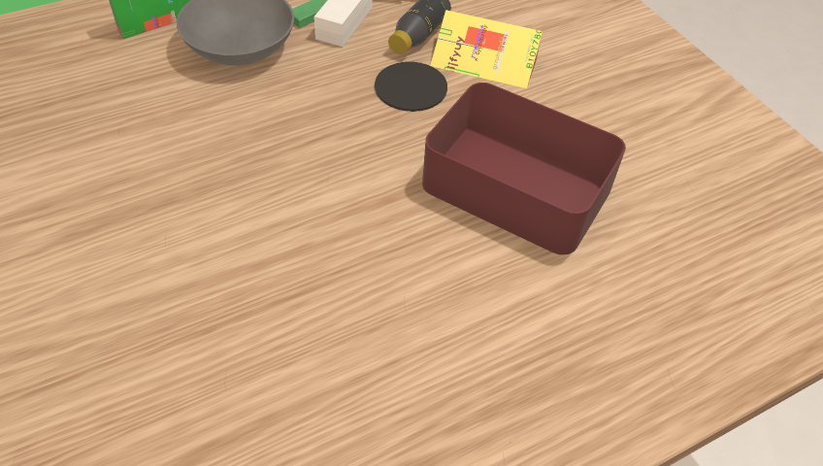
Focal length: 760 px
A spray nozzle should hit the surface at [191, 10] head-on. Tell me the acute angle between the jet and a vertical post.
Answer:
67 degrees
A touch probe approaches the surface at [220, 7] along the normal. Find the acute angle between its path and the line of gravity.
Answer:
54 degrees
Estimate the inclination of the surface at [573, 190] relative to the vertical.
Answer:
90 degrees
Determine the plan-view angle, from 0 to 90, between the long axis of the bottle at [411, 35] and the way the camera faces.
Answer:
27 degrees
